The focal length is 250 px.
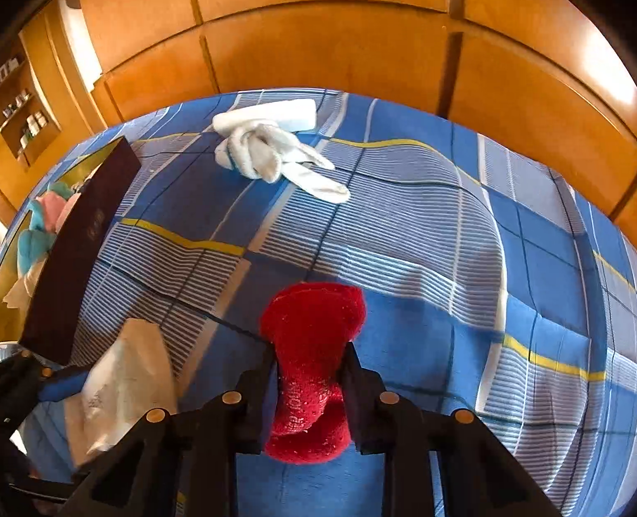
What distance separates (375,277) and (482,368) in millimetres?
87

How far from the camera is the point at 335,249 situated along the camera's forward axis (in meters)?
0.16

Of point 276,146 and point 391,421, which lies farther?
point 276,146

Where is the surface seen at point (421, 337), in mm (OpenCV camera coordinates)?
(56, 42, 125)

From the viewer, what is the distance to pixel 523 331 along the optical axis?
0.12 meters

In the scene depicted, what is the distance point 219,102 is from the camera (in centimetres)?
33.0

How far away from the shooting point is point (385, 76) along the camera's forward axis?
0.905 ft

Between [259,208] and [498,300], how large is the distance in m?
0.18

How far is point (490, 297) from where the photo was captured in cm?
13.3

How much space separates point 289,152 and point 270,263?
0.08m

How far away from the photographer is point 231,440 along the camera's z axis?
55 millimetres

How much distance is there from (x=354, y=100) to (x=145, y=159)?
0.927ft

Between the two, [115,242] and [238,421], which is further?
[115,242]

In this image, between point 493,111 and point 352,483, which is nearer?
point 352,483

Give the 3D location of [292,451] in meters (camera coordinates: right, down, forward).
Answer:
(-0.011, 0.084, 0.087)

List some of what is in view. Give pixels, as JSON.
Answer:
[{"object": "box", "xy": [80, 250]}]

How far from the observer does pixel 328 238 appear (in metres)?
0.17

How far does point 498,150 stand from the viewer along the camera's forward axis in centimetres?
22.6
